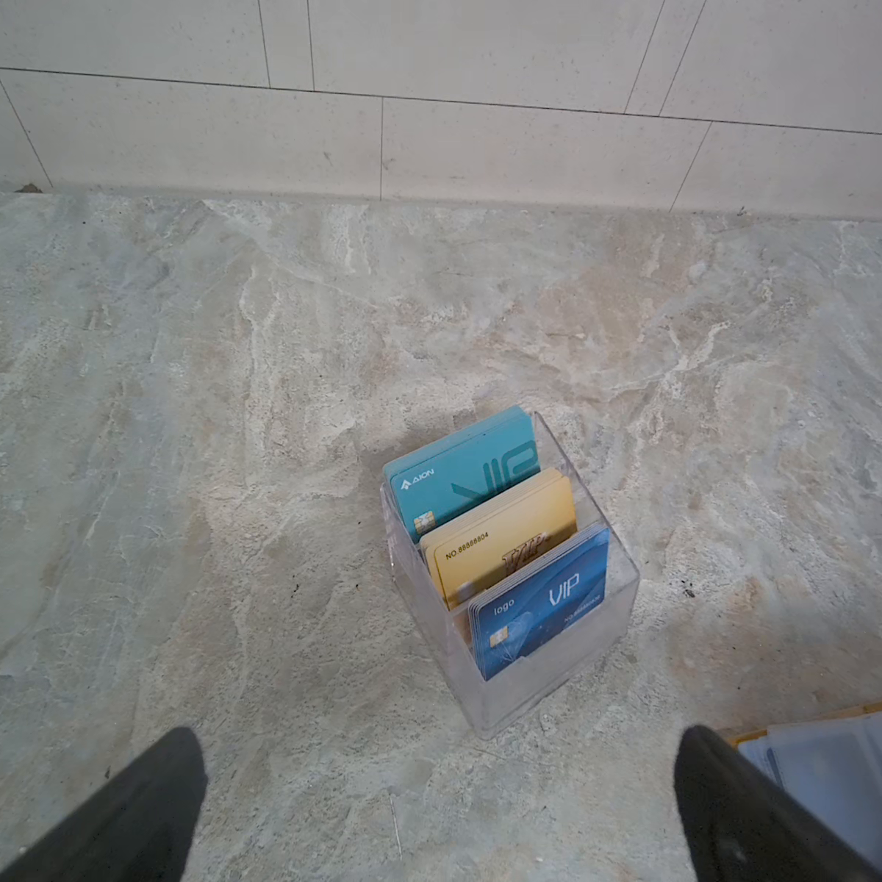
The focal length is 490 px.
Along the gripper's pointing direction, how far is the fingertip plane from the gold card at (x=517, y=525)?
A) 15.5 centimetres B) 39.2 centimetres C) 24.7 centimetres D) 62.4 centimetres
A) 15.5 centimetres
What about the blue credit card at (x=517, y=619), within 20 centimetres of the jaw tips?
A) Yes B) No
A) Yes
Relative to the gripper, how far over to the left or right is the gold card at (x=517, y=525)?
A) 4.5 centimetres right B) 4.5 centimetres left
A) 4.5 centimetres right
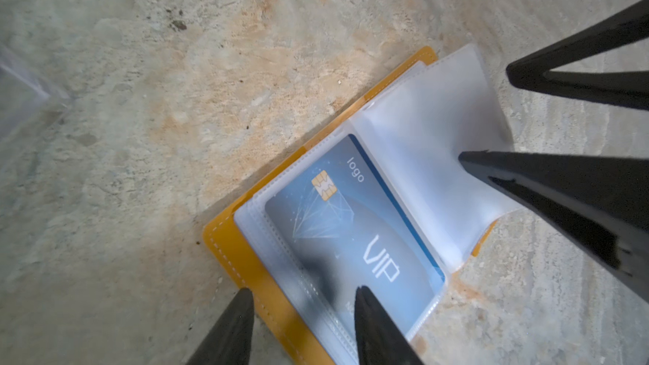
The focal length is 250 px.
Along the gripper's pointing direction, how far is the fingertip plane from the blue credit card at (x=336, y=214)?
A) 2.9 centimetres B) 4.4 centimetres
A) 2.9 centimetres
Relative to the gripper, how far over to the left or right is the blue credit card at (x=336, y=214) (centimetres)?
1.6 centimetres right
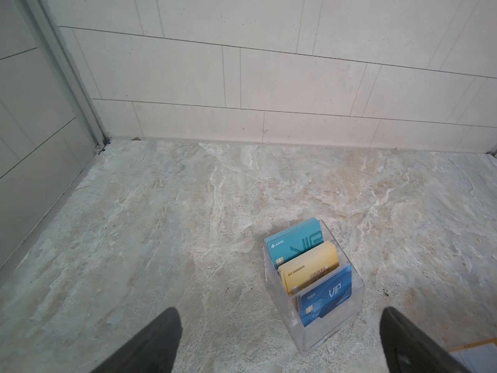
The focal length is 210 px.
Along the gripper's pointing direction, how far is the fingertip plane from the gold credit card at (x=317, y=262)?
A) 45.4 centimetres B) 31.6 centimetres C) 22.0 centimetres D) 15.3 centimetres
D) 15.3 centimetres
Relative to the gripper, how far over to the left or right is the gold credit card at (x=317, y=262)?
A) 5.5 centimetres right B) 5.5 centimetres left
A) 5.5 centimetres right
